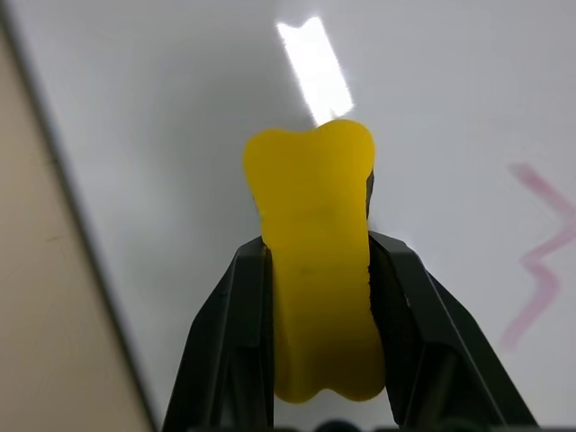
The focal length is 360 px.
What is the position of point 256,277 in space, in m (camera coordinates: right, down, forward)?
(-0.005, 0.012, 0.071)

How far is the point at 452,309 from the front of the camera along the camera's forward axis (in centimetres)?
6.6

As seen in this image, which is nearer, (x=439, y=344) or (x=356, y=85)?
(x=439, y=344)

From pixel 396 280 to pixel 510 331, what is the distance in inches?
3.35

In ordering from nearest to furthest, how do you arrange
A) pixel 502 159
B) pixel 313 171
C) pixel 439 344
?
1. pixel 439 344
2. pixel 313 171
3. pixel 502 159

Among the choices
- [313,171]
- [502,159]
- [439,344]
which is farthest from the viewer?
[502,159]

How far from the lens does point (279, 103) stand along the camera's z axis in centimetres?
12.8

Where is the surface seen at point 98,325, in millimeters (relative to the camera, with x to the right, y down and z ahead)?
(-69, 41, 131)

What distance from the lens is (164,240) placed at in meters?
0.130

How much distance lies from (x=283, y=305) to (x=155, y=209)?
0.244 feet

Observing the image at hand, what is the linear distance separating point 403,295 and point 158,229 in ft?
0.309

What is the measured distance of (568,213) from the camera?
0.123 metres

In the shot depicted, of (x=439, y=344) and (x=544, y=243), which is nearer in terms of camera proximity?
(x=439, y=344)

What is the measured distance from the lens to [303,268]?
0.078m

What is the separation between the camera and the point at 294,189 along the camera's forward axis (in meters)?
0.083

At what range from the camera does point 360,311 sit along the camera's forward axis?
7.5 centimetres

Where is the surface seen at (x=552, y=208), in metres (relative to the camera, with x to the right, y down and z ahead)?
(0.094, -0.003, 0.123)

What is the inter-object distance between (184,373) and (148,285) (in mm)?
79

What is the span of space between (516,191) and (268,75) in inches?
3.81

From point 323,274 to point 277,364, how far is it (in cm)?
2.2

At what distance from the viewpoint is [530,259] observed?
12.3 centimetres

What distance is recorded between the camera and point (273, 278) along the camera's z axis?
78 mm

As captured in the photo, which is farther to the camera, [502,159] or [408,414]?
[502,159]
